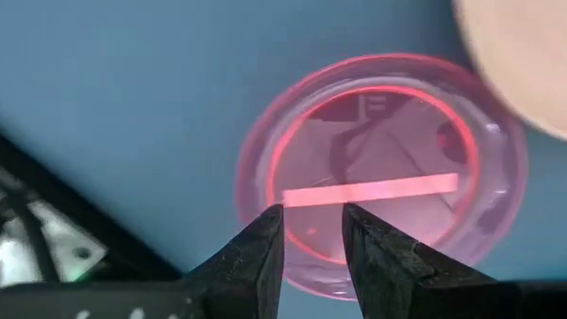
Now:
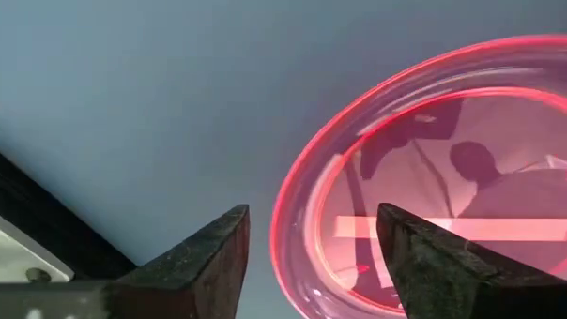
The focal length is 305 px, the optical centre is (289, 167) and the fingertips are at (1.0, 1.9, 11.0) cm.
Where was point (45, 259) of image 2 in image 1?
[87, 239]
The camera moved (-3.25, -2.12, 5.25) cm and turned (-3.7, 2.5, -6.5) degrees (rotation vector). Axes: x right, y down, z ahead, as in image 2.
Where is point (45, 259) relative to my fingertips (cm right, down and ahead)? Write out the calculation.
Match in image 1: (87, 239)
Lens distortion: small
With the camera's turn undone = (87, 239) rotated by (3.7, -2.5, 6.5) degrees = (64, 196)
Disparity in y = 196 − 259 = -63 px
Pixels from centre = 196 − 167 = 29 px
Depth = (focal length × move down − pixels from centre × move ahead) / disparity = (305 × (-2.12) − 29 × 5.25) / (-63) = (-646.6 − 152.25) / (-63) = -798.85 / (-63) = 12.7 cm
Right of the camera ≈ -10.3 cm
Down from the camera ≈ 3.9 cm
Offset = (right, down, depth) − fingertips = (-10.3, 3.9, 12.7) − (1.0, 1.9, 11.0) = (-11.3, 2.0, 1.7) cm
If I closed now, would that point be between the fingertips? no
